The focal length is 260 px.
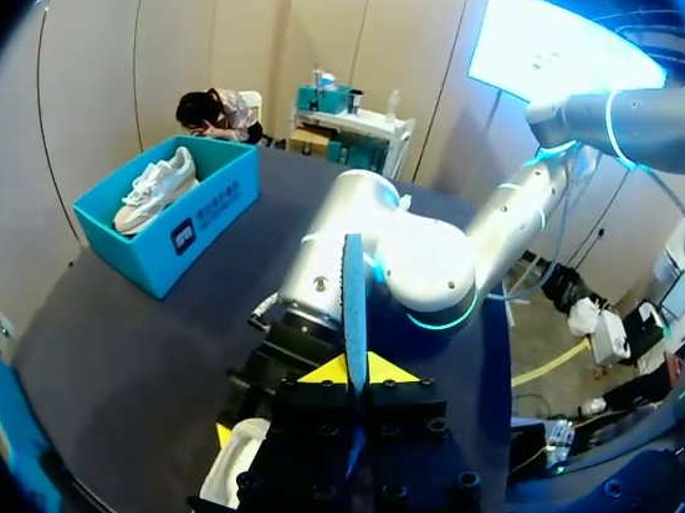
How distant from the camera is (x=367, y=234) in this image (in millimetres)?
288

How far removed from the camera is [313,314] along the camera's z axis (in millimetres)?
261

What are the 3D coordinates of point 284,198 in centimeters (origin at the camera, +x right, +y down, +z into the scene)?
(-15.3, -15.1, 66.0)

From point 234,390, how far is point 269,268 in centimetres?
26.5

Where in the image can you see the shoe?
(225, 471)

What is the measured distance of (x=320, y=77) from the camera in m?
1.490

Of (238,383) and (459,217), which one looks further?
(459,217)

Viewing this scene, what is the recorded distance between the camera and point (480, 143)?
1.612 m

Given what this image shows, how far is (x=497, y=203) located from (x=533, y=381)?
147.3cm

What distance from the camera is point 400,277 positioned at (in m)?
0.254

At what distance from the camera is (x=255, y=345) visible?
0.374m

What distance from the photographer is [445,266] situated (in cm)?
23.5

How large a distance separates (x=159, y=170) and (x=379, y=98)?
1.885 meters

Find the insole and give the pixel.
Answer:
(354, 309)

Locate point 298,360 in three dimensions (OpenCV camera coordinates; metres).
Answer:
(-0.043, 0.099, 0.235)

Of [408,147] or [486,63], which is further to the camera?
[408,147]

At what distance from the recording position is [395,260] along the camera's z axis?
0.263 m

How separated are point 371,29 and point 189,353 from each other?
2313mm

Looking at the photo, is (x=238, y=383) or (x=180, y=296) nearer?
(x=238, y=383)
